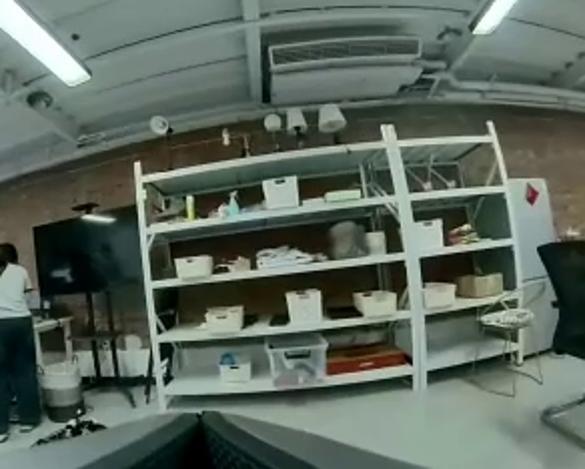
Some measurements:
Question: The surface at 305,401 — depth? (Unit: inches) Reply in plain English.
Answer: The estimated depth of the surface at 305,401 from the camera is 90.4 in.

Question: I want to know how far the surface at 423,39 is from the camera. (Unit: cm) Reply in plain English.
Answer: From the viewpoint of this photo, the surface at 423,39 is 289.5 cm away.

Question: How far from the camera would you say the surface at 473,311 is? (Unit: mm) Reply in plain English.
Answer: Measured from the camera, the surface at 473,311 is 3132 mm away.

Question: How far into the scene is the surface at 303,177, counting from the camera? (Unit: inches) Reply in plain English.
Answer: The surface at 303,177 lies at roughly 122.3 in from the camera.

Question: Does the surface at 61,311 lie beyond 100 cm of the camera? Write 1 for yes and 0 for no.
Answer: 1

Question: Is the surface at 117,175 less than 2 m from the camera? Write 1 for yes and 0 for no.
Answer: 0

